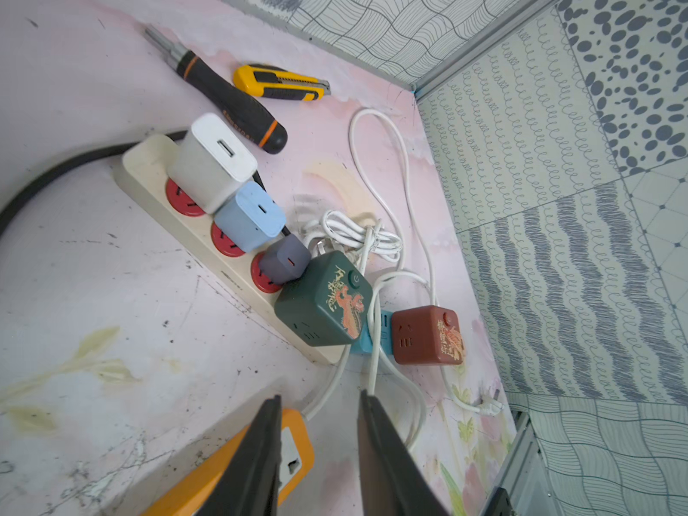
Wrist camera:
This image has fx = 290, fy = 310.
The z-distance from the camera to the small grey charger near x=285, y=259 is 23.4 centimeters.
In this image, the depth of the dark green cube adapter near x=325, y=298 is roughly 22.0 centimeters.
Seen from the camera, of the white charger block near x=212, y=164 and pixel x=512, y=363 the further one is pixel x=512, y=363.
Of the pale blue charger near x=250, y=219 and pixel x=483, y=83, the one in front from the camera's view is the pale blue charger near x=250, y=219.
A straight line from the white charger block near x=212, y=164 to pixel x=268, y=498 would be 17.5 centimeters long.
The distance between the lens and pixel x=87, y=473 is 17.0 centimeters.
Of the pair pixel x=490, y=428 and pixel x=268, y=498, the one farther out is pixel x=490, y=428.
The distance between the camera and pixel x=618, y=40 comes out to 51.2 centimeters.
